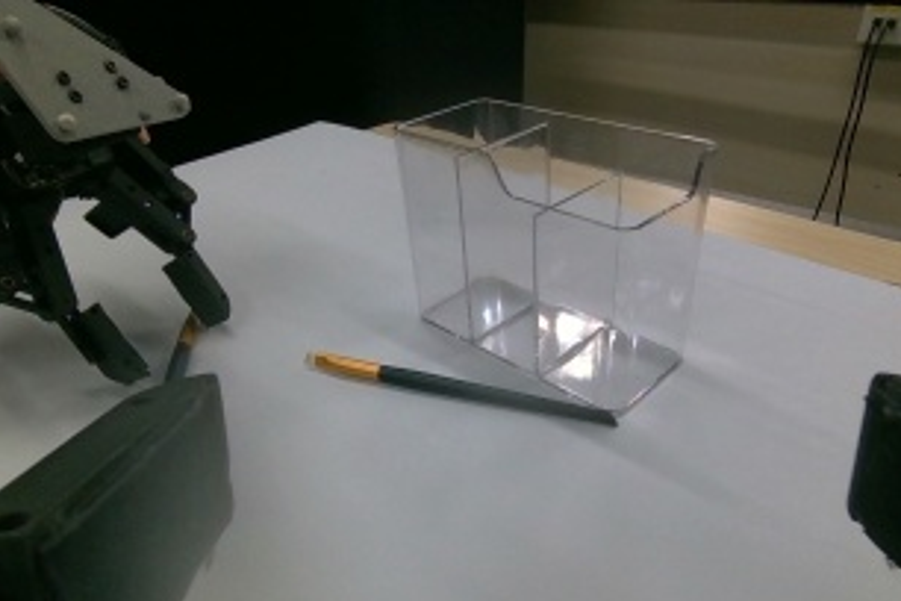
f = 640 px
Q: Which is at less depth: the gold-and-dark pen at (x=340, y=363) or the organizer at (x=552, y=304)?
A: the organizer
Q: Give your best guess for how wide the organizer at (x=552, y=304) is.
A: 13.2 centimeters
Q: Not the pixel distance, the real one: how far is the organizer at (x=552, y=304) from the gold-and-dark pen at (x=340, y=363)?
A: 10.6 centimeters
